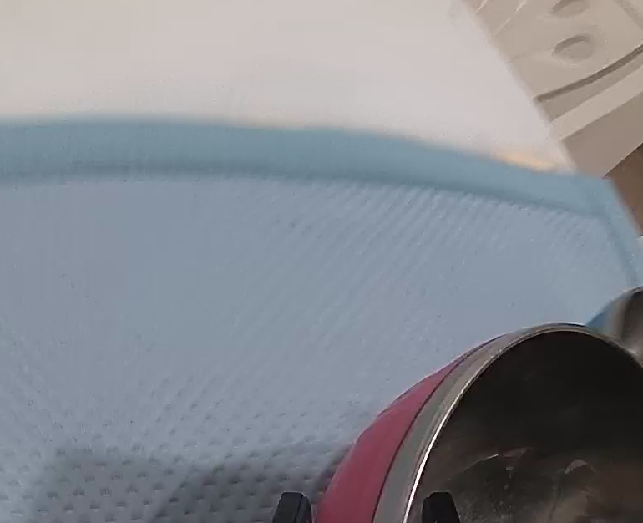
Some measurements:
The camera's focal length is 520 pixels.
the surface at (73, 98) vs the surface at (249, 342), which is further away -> the surface at (73, 98)
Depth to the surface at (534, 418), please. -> about 0.127 m
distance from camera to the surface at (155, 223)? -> about 0.182 m
